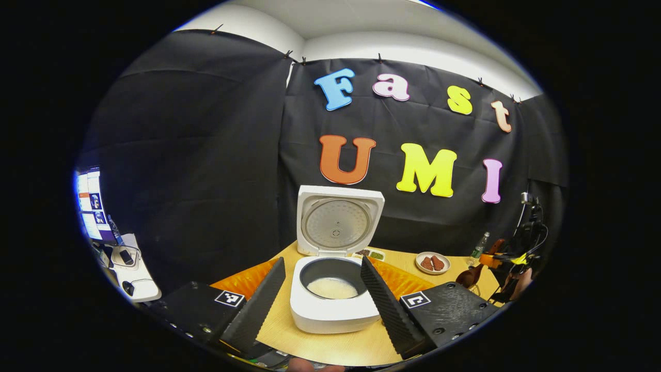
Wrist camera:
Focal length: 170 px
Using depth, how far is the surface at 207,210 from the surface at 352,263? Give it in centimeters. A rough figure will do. 64 cm
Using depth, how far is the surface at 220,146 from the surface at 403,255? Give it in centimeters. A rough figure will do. 102 cm
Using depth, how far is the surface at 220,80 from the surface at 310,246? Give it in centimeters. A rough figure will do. 88 cm
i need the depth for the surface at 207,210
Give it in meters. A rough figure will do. 0.58 m from the camera.
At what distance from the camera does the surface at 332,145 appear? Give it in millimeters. That's 869 mm.
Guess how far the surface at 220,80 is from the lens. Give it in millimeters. That's 476 mm.
